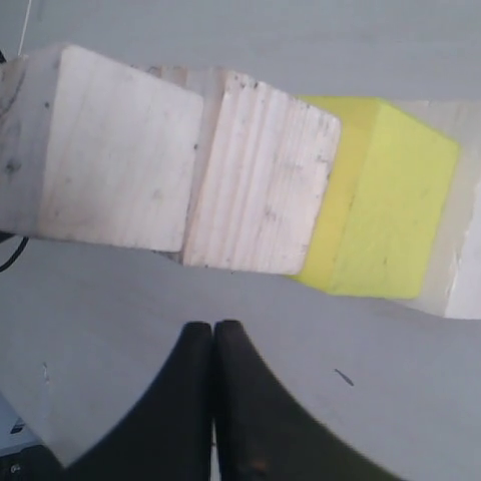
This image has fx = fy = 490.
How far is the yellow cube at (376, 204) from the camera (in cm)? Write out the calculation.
Actual size ≈ 6.4 cm
Endpoints: (373, 296), (381, 100)
Size in the image = sqrt((381 - 373)^2 + (296 - 100)^2) = 196 px
Depth = focal length * actual size / size in the image = 490 * 6.4 / 196 = 16.0 cm
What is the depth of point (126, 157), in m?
0.11
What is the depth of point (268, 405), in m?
0.08
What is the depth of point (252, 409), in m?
0.08
